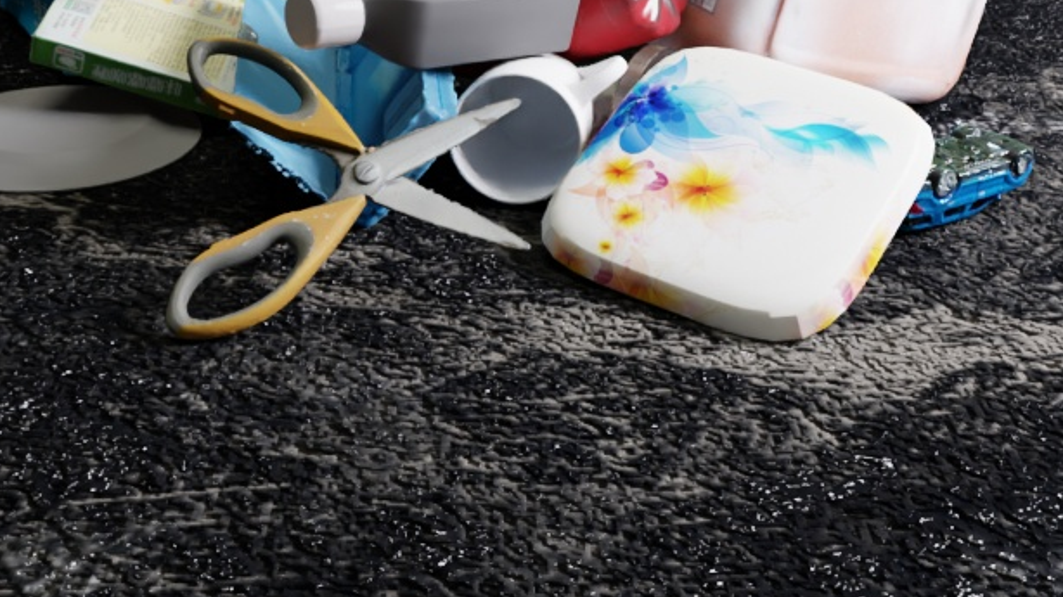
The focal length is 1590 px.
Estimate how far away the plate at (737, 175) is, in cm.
88.1
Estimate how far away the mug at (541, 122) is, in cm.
96.9
